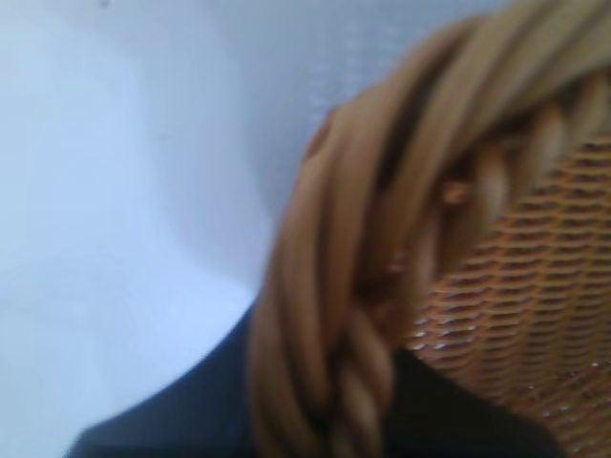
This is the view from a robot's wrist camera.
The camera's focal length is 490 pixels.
Q: Which object, point (271, 54) or point (222, 252), has more distance to the camera?
A: point (222, 252)
Q: Depth-wise, which is further back, point (55, 122) or point (33, 303)?
A: point (33, 303)
Q: Please determine how far apart point (55, 122) and point (2, 233) are.
A: about 4.2 centimetres
Q: How far is point (117, 243) from where the picture was taken?
A: about 17.3 centimetres
Q: From this vantage point, how far off is point (263, 400)?
A: about 7.1 centimetres
Q: what is distance of point (2, 233) to the camera
A: about 16.2 centimetres
Q: how far apart point (271, 54) and point (222, 252)
A: about 7.3 centimetres
